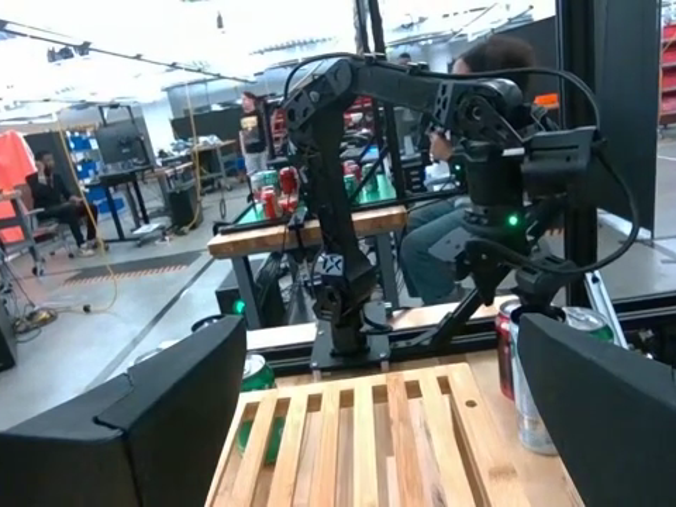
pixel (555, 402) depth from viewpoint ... 9 cm
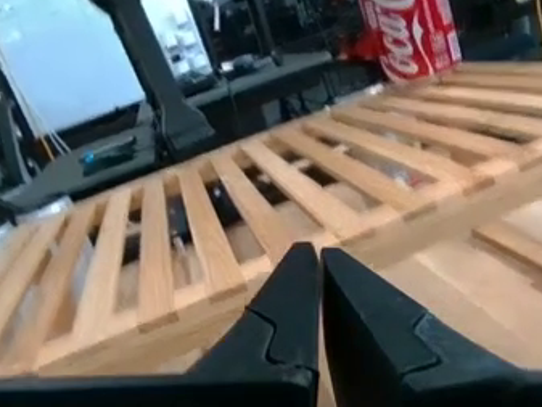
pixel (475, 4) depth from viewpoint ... 236 cm
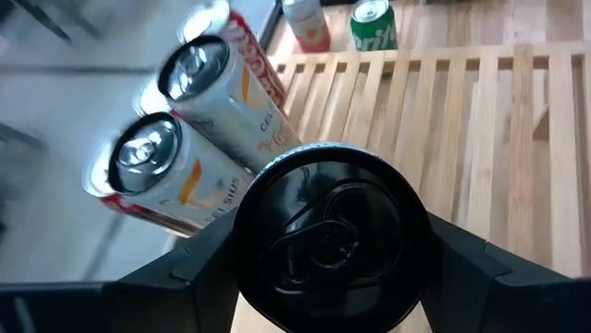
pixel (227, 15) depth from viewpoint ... 25 cm
